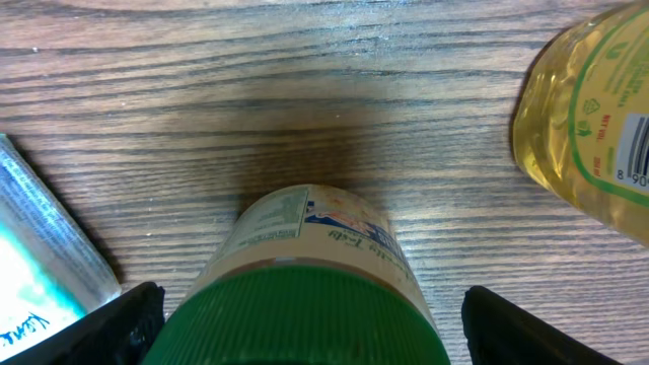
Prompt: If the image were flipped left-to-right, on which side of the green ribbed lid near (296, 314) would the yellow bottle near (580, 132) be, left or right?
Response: Left

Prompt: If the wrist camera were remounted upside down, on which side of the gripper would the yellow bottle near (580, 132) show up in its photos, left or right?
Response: Left

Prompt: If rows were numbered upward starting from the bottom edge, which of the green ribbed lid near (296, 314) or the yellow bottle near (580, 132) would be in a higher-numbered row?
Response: The yellow bottle

